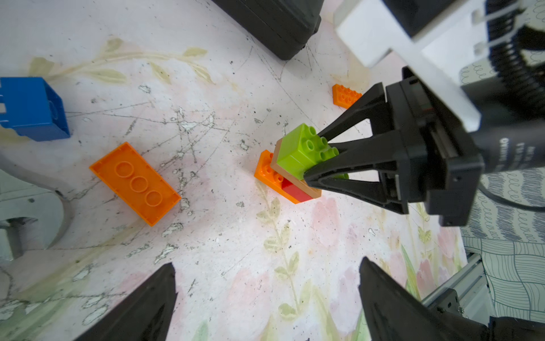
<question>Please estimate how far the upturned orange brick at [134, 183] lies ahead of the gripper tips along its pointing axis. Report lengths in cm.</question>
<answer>7 cm.</answer>
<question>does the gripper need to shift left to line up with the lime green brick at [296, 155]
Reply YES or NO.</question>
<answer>NO.</answer>
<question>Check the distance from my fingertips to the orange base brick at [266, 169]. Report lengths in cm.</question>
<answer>11 cm.</answer>
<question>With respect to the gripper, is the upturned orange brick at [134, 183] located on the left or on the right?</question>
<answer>Left.</answer>
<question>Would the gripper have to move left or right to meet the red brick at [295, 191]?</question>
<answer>Right.</answer>
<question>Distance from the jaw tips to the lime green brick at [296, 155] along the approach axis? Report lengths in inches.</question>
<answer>3 in.</answer>
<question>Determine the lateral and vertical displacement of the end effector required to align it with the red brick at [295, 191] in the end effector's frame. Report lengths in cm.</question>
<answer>Right 3 cm and down 3 cm.</answer>
